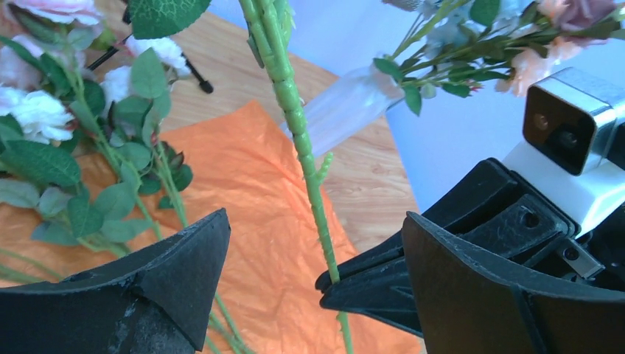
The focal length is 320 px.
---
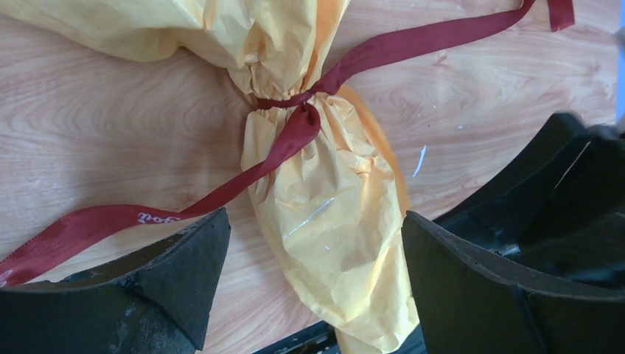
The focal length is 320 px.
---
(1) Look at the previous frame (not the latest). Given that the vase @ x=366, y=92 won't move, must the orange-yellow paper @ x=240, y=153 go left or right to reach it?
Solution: right
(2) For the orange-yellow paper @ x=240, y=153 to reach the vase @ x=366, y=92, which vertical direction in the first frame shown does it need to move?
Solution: up
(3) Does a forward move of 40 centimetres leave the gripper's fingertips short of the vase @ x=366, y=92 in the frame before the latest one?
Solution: no
